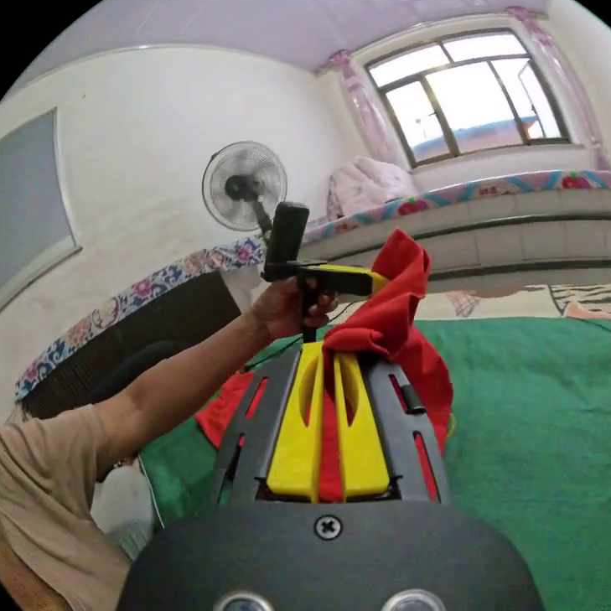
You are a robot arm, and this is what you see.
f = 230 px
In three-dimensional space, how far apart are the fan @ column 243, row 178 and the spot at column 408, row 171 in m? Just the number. 2.60
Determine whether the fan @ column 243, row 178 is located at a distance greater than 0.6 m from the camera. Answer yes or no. Yes.
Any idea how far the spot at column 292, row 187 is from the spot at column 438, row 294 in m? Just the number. 2.16
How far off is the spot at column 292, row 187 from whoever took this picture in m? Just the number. 2.44
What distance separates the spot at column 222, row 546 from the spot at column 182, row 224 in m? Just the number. 1.89
